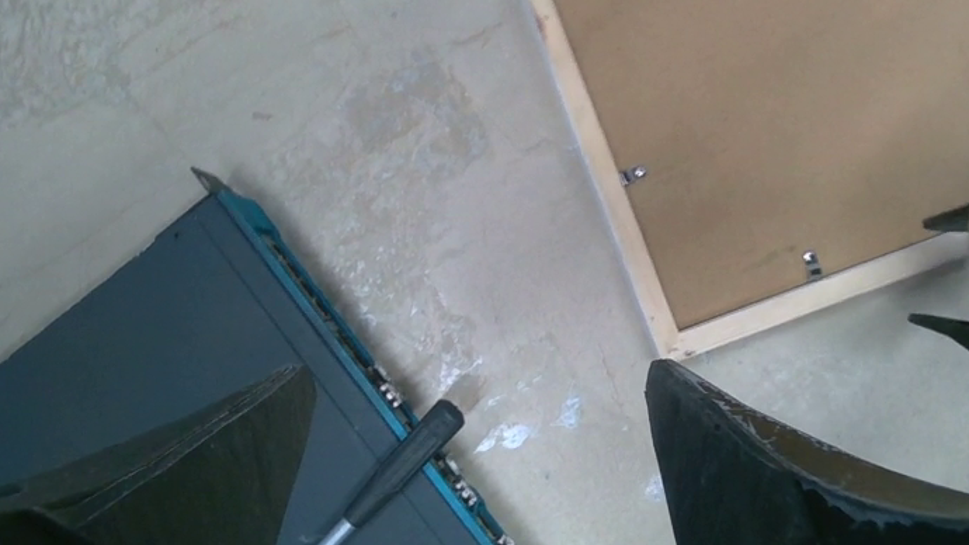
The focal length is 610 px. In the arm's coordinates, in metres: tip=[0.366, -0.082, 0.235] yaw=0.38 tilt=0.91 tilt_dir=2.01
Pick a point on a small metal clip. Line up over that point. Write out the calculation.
Small metal clip: at (811, 253)
Where the gripper would land: (522, 343)
Error right in the picture ≈ 0.170 m
Error up in the picture ≈ 0.054 m
Picture right, in the arm's axes = (cos(yaw), sin(yaw)) = (cos(0.38), sin(0.38)) = (0.929, 0.371)
Picture up, in the arm's axes = (-sin(yaw), cos(yaw)) = (-0.371, 0.929)
Move = error right * picture right + error up * picture up = 0.170 * (0.929, 0.371) + 0.054 * (-0.371, 0.929) = (0.138, 0.113) m
New position = tip + move = (0.366, -0.082) + (0.138, 0.113) = (0.504, 0.031) m
Distance to move = sqrt(0.138^2 + 0.113^2) = 0.178 m
Lined up before the move (within 0.02 m)? 0.178 >= 0.02, so no
